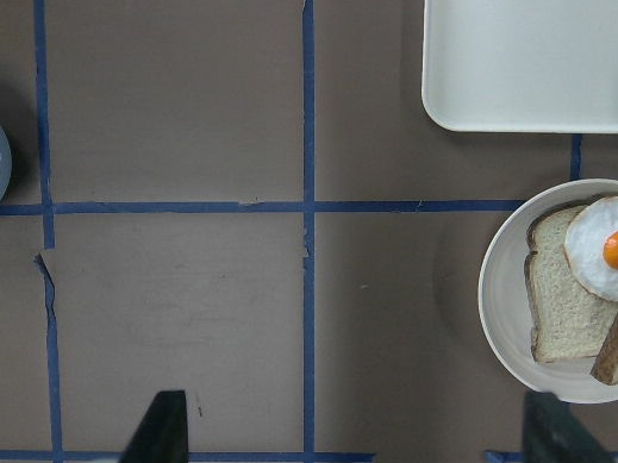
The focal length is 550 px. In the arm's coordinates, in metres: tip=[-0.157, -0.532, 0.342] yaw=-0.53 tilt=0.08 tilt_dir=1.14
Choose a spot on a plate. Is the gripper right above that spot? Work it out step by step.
Plate: pixel (506, 312)
Where the gripper would land: (328, 256)
Offset right in the picture ≈ 0.159 m
Offset up in the picture ≈ -0.054 m
Picture right, in the arm's axes = (cos(yaw), sin(yaw)) = (cos(-0.53), sin(-0.53)) = (0.863, -0.506)
Picture up, in the arm's axes = (-sin(yaw), cos(yaw)) = (0.506, 0.863)
Move = offset right × picture right + offset up × picture up = 0.159 × (0.863, -0.506) + (-0.054) × (0.506, 0.863) = (0.110, -0.127) m
Target = tip + move = (-0.157, -0.532) + (0.110, -0.127) = (-0.047, -0.659) m
Length of the move = √(0.110² + (-0.127)²) = 0.168 m
Lined up (within 0.02 m)? 0.168 ≥ 0.02, so no
